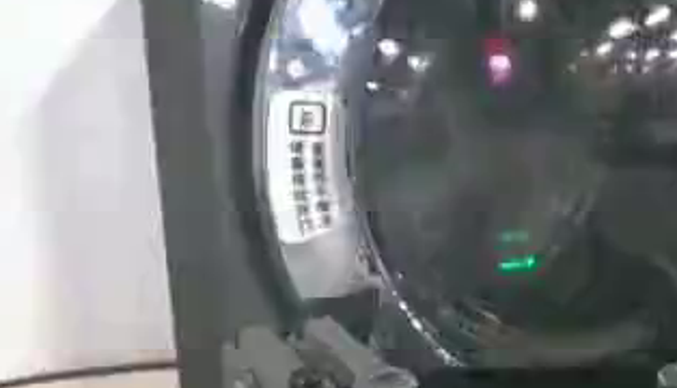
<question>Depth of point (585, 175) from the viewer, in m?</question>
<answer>0.60 meters</answer>
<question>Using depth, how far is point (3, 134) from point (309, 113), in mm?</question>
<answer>940 millimeters</answer>
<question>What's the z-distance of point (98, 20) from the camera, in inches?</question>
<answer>51 inches</answer>
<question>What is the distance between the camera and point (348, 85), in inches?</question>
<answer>22 inches</answer>
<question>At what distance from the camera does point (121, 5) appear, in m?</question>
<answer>1.31 meters</answer>
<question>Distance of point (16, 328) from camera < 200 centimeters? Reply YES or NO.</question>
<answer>YES</answer>
